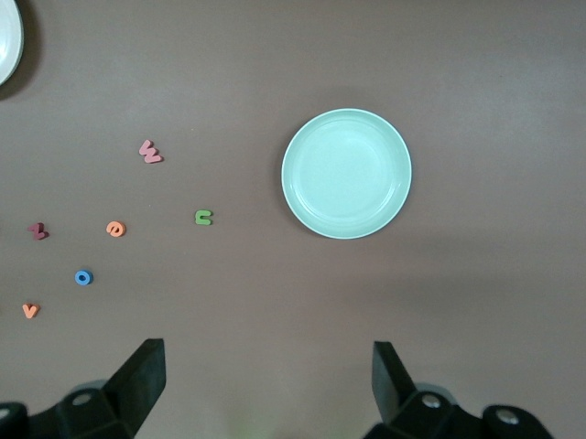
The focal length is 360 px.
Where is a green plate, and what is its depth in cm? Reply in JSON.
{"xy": [347, 175], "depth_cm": 55.7}
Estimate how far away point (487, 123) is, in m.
0.547
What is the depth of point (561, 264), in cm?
58.9
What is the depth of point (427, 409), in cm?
10.1
